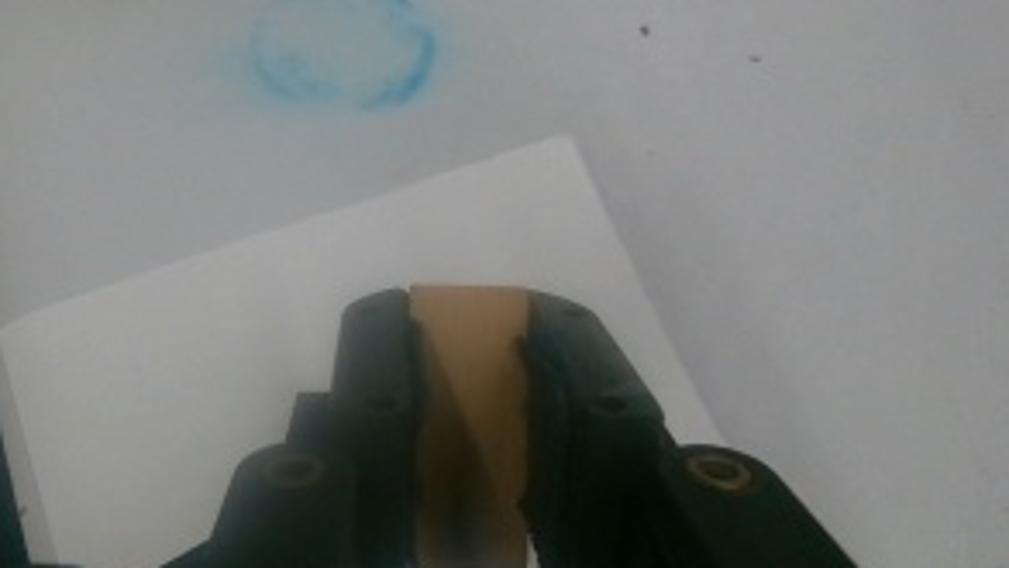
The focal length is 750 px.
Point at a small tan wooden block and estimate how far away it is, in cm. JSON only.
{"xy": [470, 318], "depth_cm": 10.2}
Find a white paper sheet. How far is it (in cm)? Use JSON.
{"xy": [163, 366], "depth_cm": 17.2}
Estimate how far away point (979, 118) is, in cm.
20.1
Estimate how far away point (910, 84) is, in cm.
20.3
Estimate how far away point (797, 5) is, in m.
0.209
